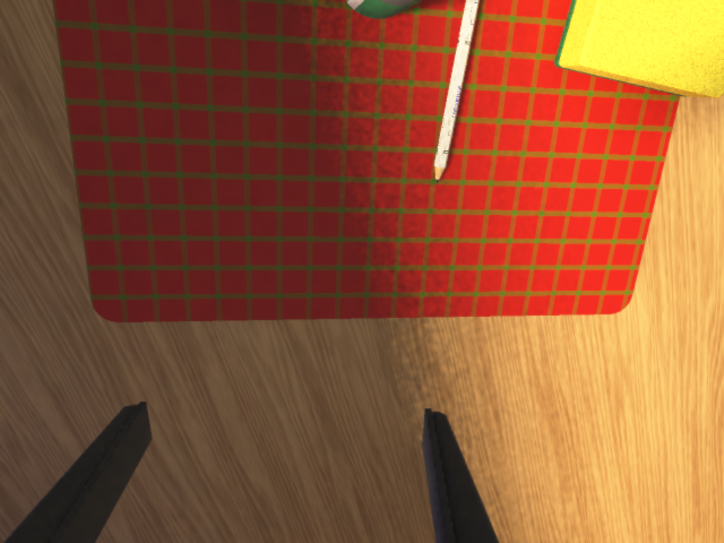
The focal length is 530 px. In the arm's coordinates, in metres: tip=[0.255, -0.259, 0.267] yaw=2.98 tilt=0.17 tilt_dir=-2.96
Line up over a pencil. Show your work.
Pencil: pixel (456, 86)
Where the gripper would land: (279, 177)
Offset right in the image ≈ 0.120 m
Offset up in the image ≈ 0.062 m
Image right, in the arm's axes = (cos(yaw), sin(yaw)) = (cos(2.98), sin(2.98)) = (-0.987, 0.161)
Image up, in the arm's axes = (-sin(yaw), cos(yaw)) = (-0.161, -0.987)
Move = offset right · image right + offset up · image up = 0.120 · (-0.987, 0.161) + 0.062 · (-0.161, -0.987) = (-0.128, -0.042) m
Goal = tip + move = (0.255, -0.259) + (-0.128, -0.042) = (0.127, -0.301) m
Distance to move = √((-0.128)² + (-0.042)²) = 0.135 m
Lined up to begin with (within 0.02 m)? 0.135 ≥ 0.02, so no
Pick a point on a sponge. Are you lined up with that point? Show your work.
Sponge: pixel (647, 44)
Where the gripper would land: (279, 177)
Offset right in the image ≈ 0.236 m
Offset up in the image ≈ 0.090 m
Image right, in the arm's axes = (cos(yaw), sin(yaw)) = (cos(2.98), sin(2.98)) = (-0.987, 0.161)
Image up, in the arm's axes = (-sin(yaw), cos(yaw)) = (-0.161, -0.987)
Move = offset right · image right + offset up · image up = 0.236 · (-0.987, 0.161) + 0.090 · (-0.161, -0.987) = (-0.247, -0.051) m
Goal = tip + move = (0.255, -0.259) + (-0.247, -0.051) = (0.008, -0.310) m
Distance to move = √((-0.247)² + (-0.051)²) = 0.252 m
Lined up (within 0.02 m)? 0.252 ≥ 0.02, so no
